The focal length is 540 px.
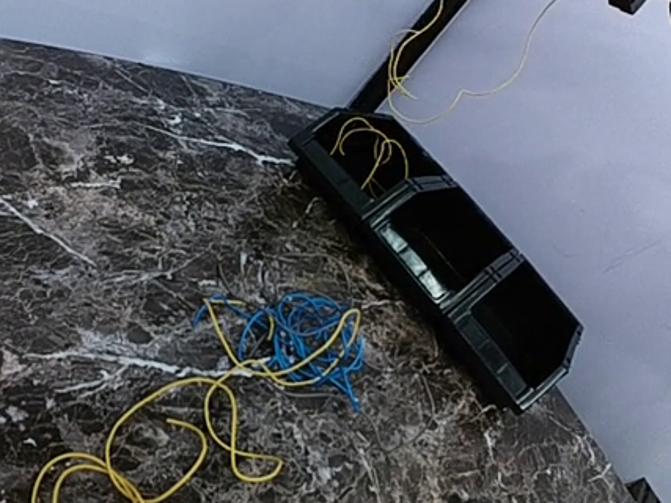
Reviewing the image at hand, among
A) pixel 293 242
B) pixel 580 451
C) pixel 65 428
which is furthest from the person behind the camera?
pixel 580 451

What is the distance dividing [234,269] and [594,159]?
1.725ft

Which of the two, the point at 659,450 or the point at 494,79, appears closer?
the point at 659,450

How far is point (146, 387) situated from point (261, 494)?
0.090 metres

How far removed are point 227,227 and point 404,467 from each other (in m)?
0.238

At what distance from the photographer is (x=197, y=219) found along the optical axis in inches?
16.59

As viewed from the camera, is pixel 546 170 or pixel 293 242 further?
pixel 546 170

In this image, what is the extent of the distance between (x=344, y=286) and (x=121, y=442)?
0.273 m

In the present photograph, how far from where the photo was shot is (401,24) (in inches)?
31.13

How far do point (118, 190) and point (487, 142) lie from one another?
1.847 ft

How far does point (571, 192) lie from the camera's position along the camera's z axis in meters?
0.698

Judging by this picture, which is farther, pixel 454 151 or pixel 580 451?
pixel 454 151

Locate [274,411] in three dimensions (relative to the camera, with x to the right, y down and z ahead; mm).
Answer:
(-39, 103, 336)

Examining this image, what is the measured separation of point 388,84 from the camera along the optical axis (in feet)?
2.783

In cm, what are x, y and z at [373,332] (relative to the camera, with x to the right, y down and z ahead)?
(3.3, 7.0, 46.6)

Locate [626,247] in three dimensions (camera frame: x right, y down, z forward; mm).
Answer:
(389, -4, 651)

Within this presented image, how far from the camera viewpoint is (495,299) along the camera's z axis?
0.633 metres

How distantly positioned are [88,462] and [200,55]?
0.529m

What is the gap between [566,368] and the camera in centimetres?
48.5

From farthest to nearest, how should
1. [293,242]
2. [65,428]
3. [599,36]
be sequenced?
[599,36] > [293,242] > [65,428]

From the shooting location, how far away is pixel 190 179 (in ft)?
1.489

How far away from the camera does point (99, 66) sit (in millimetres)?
487

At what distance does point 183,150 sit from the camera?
0.476 meters
